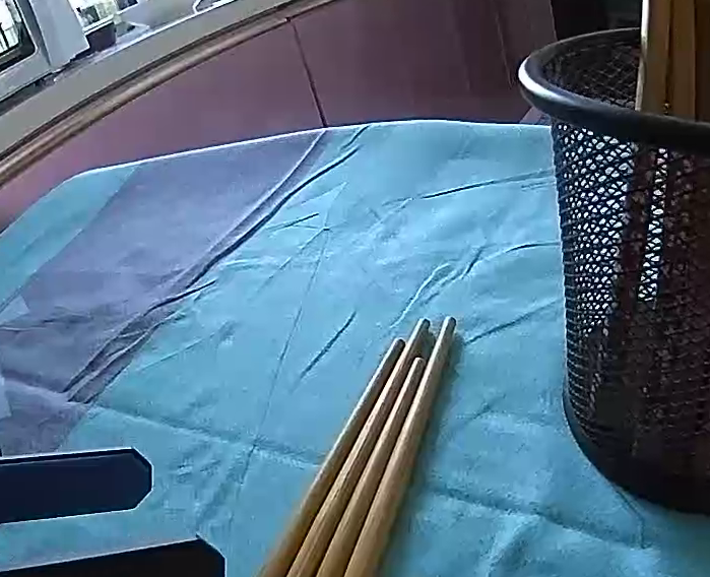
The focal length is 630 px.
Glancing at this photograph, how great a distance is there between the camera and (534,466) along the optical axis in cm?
15.6

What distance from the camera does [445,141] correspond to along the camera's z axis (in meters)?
0.339

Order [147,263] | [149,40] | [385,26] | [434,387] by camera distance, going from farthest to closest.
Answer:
[385,26], [149,40], [147,263], [434,387]

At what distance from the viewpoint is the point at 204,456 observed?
19.2 cm

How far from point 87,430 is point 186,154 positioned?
0.275 m

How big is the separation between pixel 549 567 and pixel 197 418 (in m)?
0.130

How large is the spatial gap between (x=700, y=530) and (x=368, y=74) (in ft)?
4.264

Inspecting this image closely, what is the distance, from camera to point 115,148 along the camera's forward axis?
2.586 ft

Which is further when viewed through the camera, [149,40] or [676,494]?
[149,40]

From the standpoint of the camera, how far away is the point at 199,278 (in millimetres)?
293

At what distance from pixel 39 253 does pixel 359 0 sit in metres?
1.061

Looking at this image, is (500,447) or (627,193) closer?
(627,193)

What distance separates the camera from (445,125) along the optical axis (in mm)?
352

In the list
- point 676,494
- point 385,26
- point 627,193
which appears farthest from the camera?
point 385,26

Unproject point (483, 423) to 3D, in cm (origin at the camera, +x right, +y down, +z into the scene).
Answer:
(3.7, 3.8, 17.4)

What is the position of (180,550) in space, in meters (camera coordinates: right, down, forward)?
(-0.035, 0.050, 0.112)

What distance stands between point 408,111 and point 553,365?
1.373 metres

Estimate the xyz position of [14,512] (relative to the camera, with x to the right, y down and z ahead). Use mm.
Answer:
(-93, 54, 142)

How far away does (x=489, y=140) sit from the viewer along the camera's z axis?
327mm

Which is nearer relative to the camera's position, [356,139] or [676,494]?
[676,494]

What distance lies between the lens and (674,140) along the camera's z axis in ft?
0.289

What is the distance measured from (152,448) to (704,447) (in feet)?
0.564

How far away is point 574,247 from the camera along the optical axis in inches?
5.24
